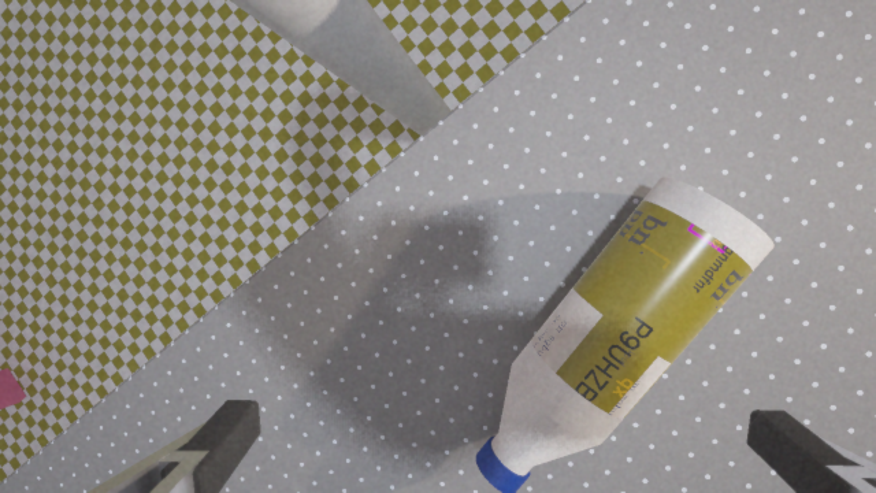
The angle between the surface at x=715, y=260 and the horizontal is 11 degrees.
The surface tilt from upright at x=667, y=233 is 56 degrees.
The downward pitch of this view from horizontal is 78 degrees.
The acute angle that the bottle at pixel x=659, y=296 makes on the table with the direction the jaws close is 54 degrees.
